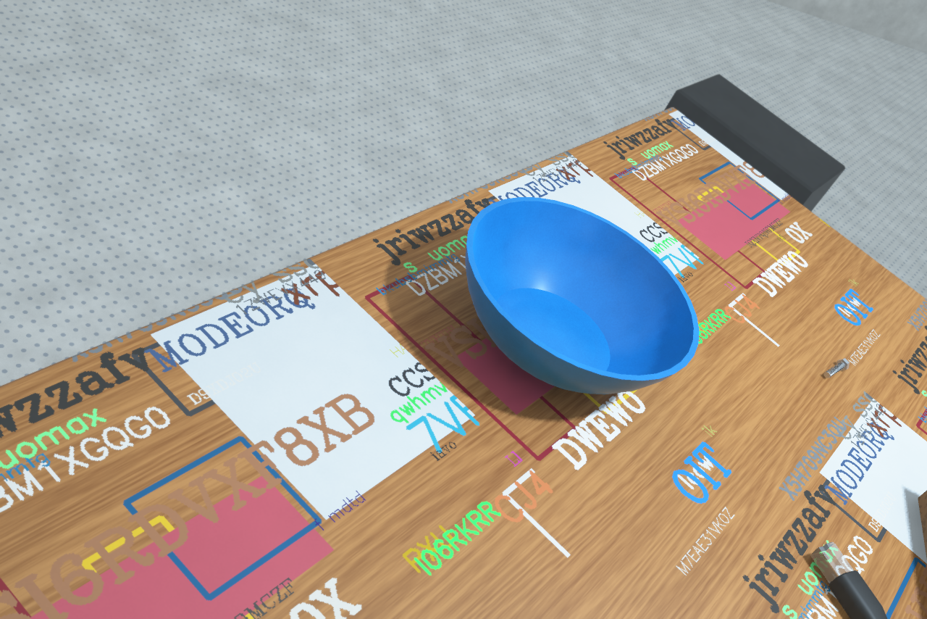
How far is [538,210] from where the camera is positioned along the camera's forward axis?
49.9 cm

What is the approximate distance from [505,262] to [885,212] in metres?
2.089

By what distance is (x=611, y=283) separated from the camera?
50.9 cm

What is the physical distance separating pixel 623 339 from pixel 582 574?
142 millimetres

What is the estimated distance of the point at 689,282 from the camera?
22.69 inches

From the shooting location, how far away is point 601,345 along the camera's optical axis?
1.619 ft

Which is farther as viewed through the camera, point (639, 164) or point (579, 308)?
point (639, 164)

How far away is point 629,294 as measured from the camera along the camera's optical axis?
1.657ft

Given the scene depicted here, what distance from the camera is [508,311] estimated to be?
0.484m

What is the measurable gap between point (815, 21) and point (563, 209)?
10.045ft

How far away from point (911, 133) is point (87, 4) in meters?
2.233

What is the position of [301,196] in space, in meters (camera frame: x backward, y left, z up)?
(-1.510, 0.250, 0.174)

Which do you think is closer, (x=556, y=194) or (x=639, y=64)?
(x=556, y=194)

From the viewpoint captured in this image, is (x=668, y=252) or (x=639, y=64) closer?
(x=668, y=252)

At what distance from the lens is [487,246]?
1.580 ft

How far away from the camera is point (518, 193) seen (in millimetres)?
573

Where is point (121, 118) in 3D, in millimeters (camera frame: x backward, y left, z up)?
(-1476, 516, 288)
